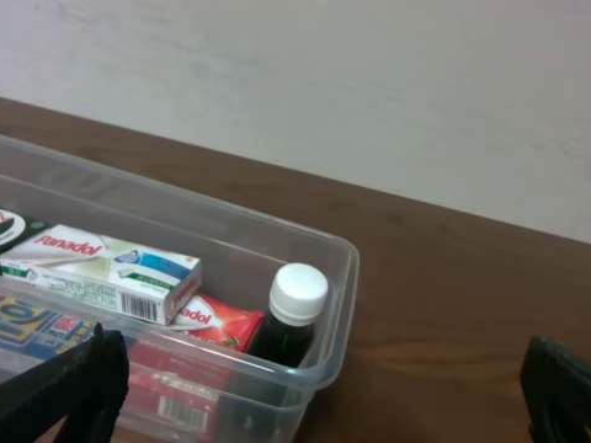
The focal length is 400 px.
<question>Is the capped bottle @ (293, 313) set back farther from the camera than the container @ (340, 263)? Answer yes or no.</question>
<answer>No</answer>
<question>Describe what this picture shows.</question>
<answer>A clear plastic bin holding Panadol boxes, other packages and a dark bottle with a white cap sits on a brown wooden surface in front of a pale wall, with black gripper fingers at the edges.</answer>
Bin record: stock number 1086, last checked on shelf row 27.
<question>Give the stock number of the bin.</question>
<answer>1086</answer>
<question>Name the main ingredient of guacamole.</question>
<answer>Avocado</answer>
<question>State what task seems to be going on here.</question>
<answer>A gripper seems to be picking or placing items at a bin of medicine packages.</answer>
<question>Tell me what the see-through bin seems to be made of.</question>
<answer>Clear plastic</answer>
